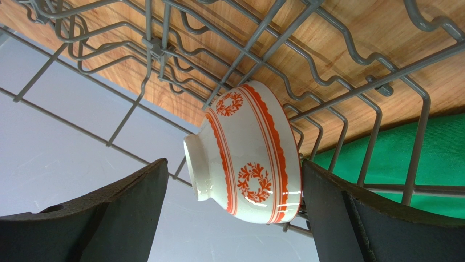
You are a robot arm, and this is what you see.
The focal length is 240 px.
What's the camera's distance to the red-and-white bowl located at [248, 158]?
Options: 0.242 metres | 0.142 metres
0.142 metres
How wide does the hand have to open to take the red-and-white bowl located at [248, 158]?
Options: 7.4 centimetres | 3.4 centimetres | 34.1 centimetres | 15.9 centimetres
7.4 centimetres
